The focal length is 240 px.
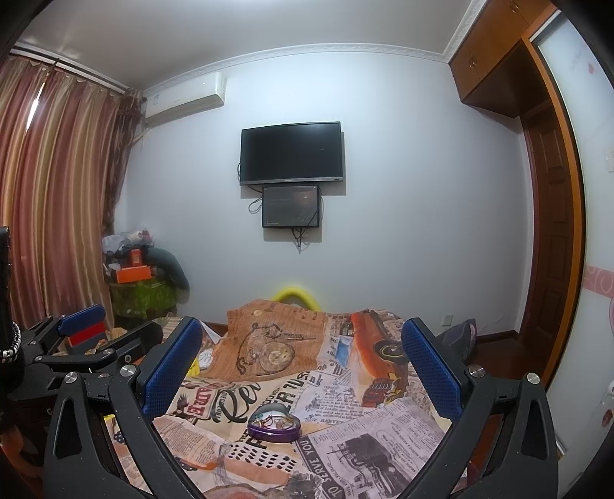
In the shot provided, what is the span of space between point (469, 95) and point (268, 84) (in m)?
1.64

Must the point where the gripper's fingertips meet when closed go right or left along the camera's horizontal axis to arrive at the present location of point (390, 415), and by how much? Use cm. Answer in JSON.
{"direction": "right", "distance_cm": 19.7}

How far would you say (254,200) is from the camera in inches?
66.81

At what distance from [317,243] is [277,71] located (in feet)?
4.84

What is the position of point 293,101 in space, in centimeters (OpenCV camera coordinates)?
(-4.4, -117.4, 155.9)

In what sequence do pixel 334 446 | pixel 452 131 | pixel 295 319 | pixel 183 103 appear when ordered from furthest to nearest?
pixel 183 103 > pixel 452 131 > pixel 295 319 > pixel 334 446

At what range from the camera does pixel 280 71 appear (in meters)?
1.54

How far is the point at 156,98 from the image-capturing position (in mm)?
1609

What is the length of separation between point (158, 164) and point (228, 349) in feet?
6.07

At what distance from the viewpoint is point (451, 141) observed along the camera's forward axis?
55.07 inches

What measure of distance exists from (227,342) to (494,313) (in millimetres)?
2065

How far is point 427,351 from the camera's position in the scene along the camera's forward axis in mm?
94

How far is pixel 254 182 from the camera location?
1605mm

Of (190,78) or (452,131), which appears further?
(190,78)

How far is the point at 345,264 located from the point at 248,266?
28.18 inches

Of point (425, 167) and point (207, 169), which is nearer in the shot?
point (425, 167)

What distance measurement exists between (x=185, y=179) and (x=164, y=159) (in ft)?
1.15

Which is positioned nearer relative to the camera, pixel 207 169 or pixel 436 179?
pixel 436 179

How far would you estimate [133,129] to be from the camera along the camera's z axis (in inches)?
68.16

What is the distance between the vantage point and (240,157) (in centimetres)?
167.4

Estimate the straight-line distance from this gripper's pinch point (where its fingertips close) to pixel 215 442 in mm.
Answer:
408

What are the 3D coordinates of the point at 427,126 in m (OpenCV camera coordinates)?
(0.975, -0.960, 1.419)

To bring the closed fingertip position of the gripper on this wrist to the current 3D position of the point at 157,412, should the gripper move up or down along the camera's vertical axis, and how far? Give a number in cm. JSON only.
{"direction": "down", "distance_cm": 2.7}

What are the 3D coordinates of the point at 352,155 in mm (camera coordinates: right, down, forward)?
(373, -693, 1547)

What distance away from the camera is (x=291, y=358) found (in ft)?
2.50

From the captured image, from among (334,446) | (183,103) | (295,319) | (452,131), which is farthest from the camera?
(183,103)

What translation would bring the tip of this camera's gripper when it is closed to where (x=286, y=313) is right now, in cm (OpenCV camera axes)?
(-5.7, 22.7, 88.7)
